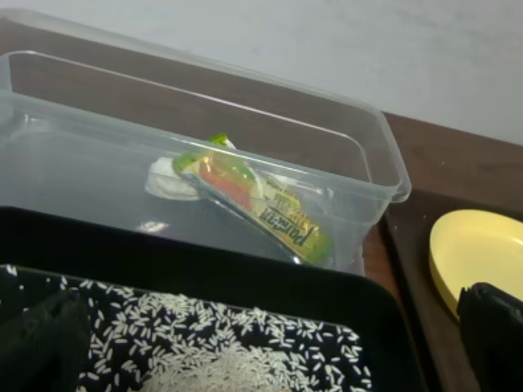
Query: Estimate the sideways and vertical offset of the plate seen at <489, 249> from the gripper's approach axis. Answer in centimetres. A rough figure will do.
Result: 21 cm to the right and 19 cm down
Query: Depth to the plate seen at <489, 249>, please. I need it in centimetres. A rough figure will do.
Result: 41 cm
